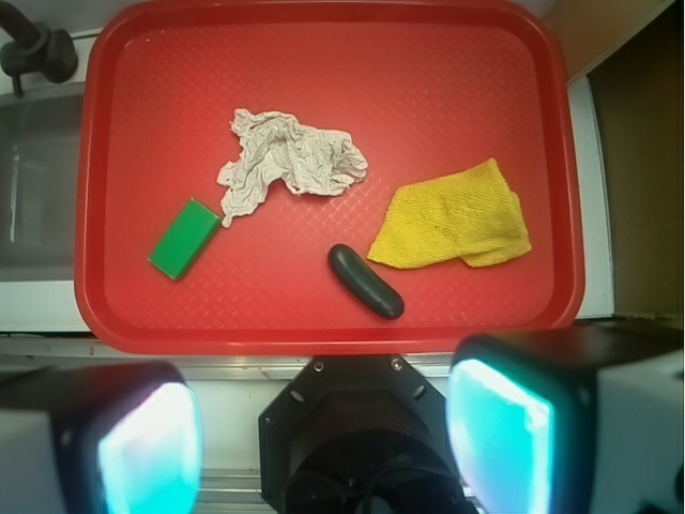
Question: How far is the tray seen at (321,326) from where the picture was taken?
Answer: Approximately 27.5 cm

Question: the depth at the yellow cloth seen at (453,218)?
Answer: Approximately 26.1 cm

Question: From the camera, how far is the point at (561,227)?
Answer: Approximately 28.4 cm

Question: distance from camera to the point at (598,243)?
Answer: Approximately 30.0 cm

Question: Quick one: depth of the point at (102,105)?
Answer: Approximately 27.9 cm

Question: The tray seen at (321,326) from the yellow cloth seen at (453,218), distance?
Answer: Approximately 12.8 cm

